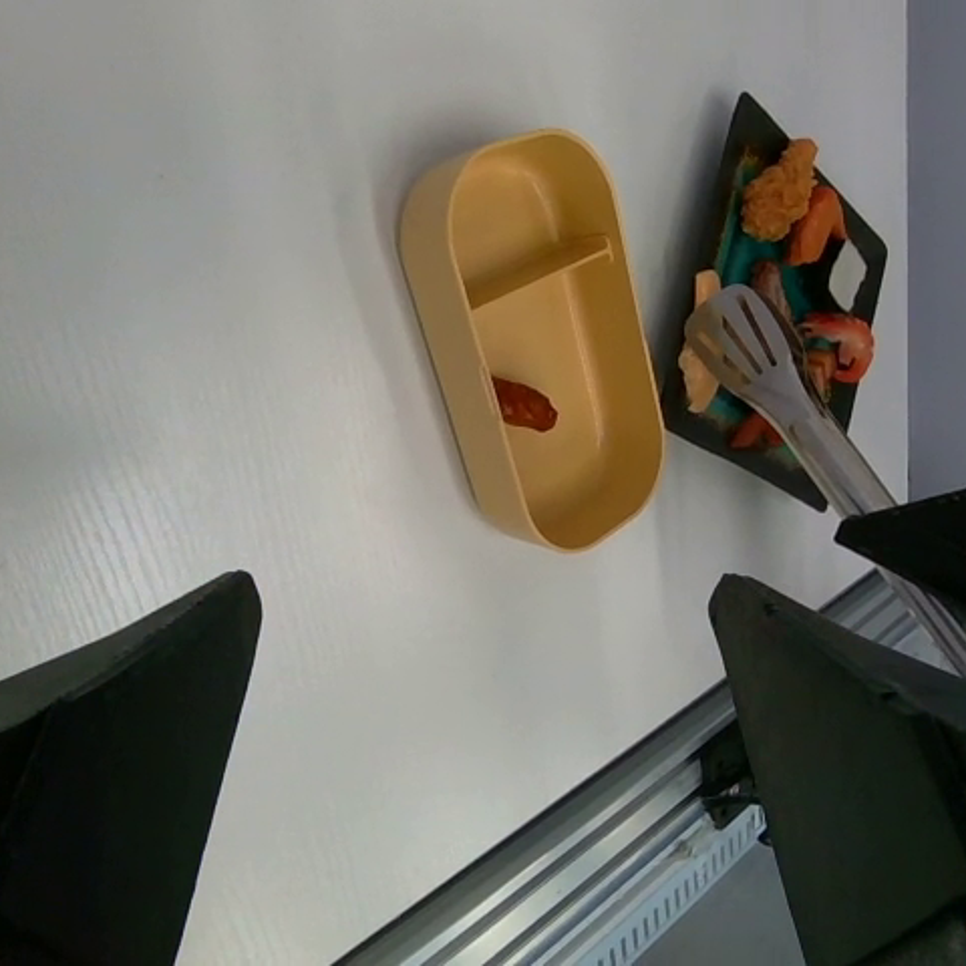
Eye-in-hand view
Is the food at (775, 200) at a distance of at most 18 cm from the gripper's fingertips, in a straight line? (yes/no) no
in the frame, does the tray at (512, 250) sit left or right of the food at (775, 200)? left
